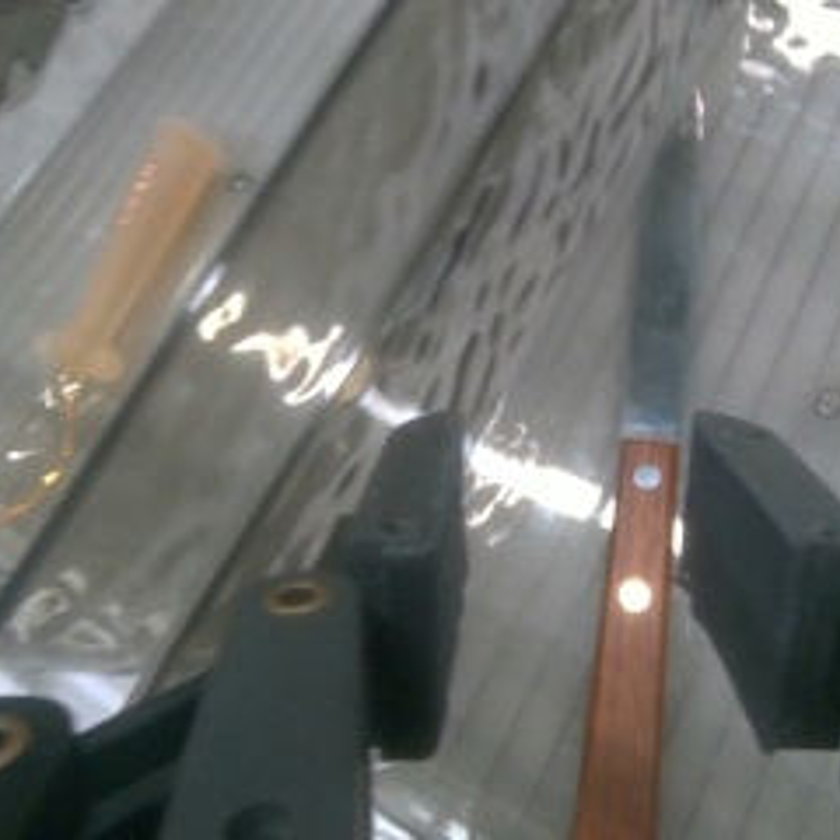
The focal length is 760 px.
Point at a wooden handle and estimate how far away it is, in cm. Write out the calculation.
Location: (617, 768)
Endpoints: (601, 638), (667, 642)
Apparent size = sqrt((667 - 601)**2 + (642 - 638)**2) = 66 px
Physical size ~ 1.4 cm
Distance = focal length * physical size / apparent size = 760 * 1.4 / 66 = 16.1 cm
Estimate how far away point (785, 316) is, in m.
0.194
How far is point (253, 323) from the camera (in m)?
0.146
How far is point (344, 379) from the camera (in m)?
0.120
